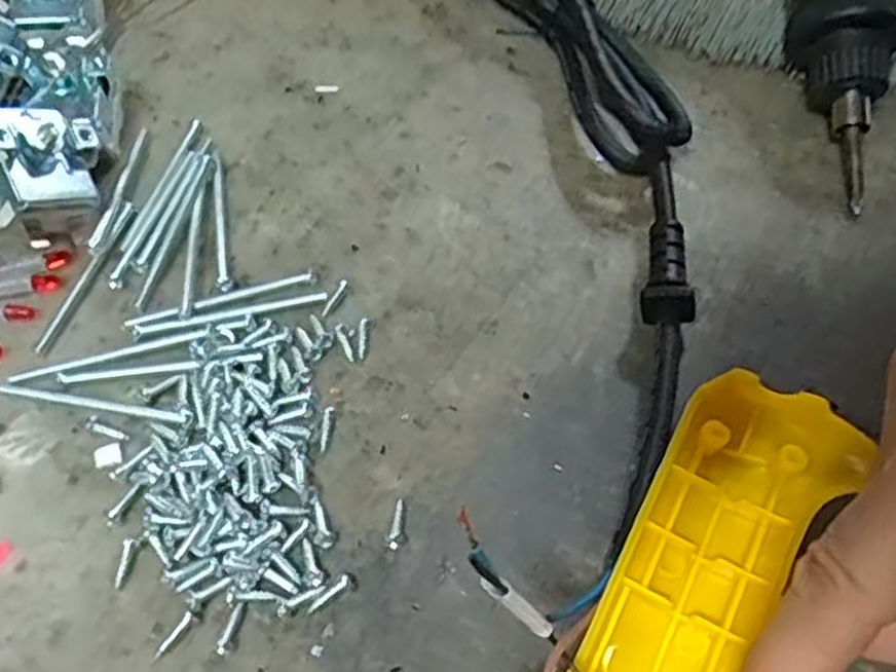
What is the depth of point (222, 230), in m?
0.285
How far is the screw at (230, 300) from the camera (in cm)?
26.8
